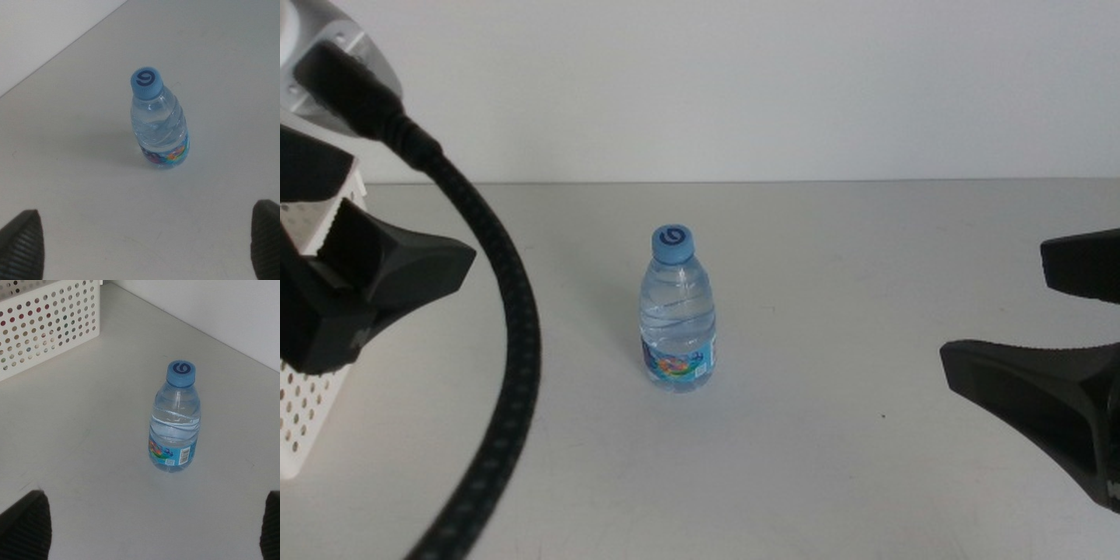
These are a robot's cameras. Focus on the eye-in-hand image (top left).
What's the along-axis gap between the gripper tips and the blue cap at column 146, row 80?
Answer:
247 millimeters
